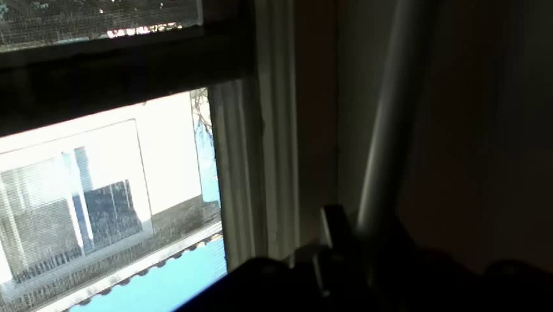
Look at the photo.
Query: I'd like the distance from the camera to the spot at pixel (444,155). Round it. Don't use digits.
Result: Thirty centimetres
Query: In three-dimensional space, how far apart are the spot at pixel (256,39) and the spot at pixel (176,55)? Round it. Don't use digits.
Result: Five centimetres
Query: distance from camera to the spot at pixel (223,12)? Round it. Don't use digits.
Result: Twenty-nine centimetres
